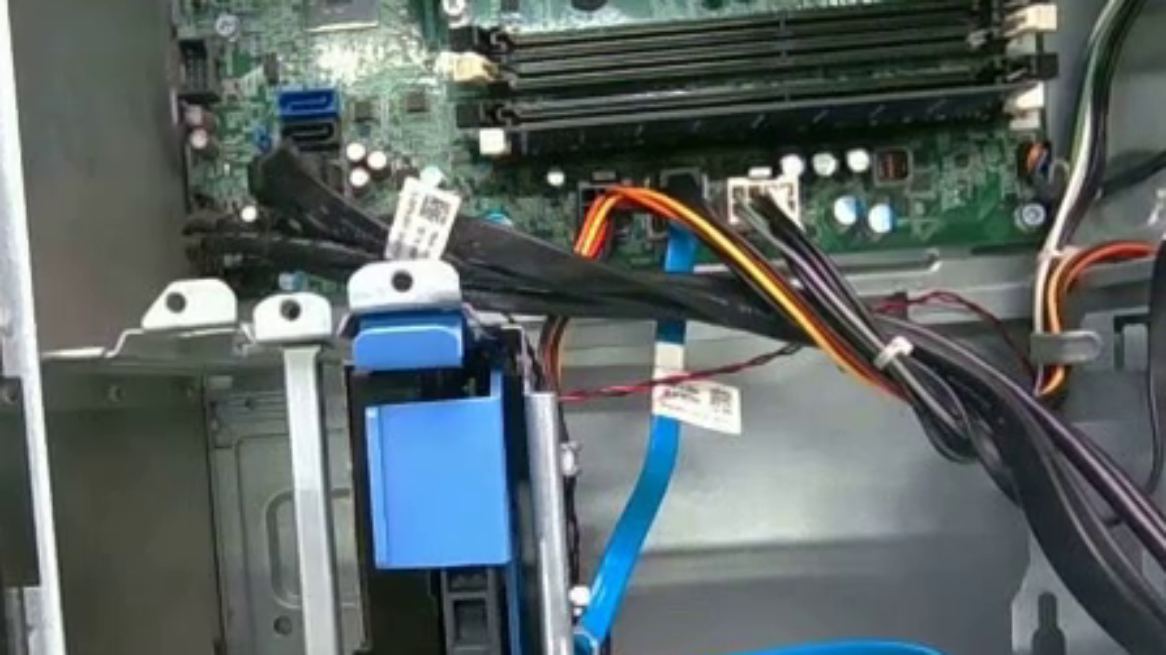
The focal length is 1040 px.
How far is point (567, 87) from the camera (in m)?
0.288
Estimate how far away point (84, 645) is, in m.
0.210
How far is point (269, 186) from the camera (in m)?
0.262
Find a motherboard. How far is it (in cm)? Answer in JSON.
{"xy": [520, 3], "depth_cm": 29.6}
